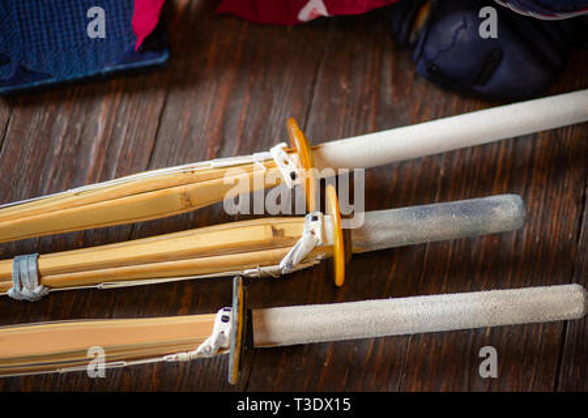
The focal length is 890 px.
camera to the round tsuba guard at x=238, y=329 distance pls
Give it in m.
0.699 m.
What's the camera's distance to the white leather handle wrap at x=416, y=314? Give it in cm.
72.6 cm.
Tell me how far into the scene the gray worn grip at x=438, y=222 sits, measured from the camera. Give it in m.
0.746 m.
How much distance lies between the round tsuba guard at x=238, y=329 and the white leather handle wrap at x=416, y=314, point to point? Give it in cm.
14.7 cm.
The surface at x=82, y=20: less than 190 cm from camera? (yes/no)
Yes.
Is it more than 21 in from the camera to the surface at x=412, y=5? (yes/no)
Yes.
